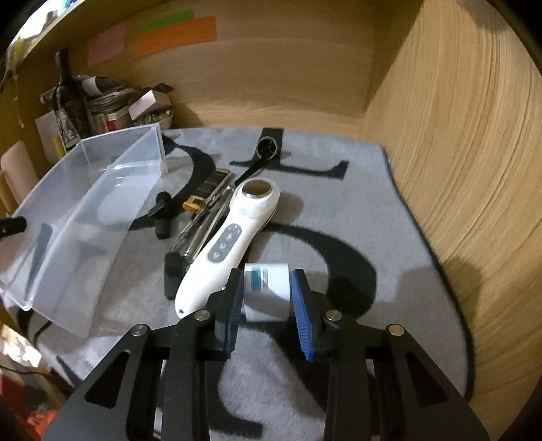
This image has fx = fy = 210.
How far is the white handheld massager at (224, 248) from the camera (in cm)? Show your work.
True size ~ 3.1 cm
Endpoints: (210, 239), (241, 259)
Apparent size = sqrt((241 - 210)**2 + (259 - 239)**2) = 37 px
Distance = focal length * true size / apparent size = 210 * 3.1 / 37 = 17.6 cm
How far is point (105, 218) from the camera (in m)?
0.15
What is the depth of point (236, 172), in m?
0.28
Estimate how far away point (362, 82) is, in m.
0.32
